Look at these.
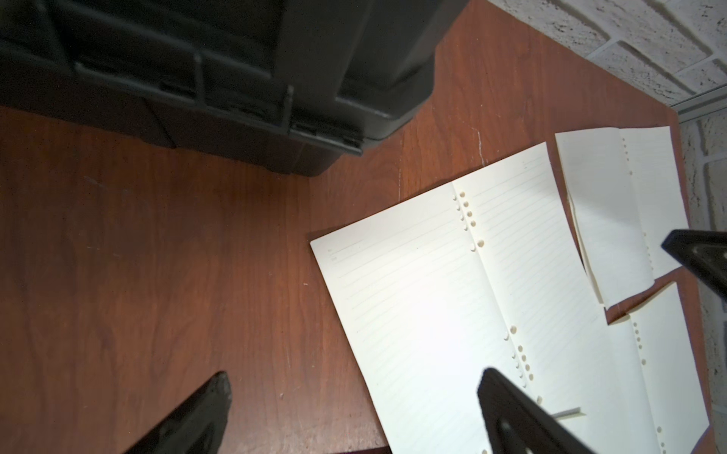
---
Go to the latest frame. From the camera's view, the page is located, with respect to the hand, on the right.
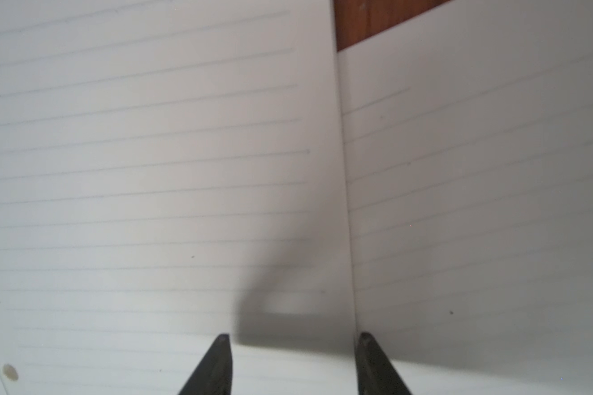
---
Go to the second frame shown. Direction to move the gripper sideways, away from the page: left.
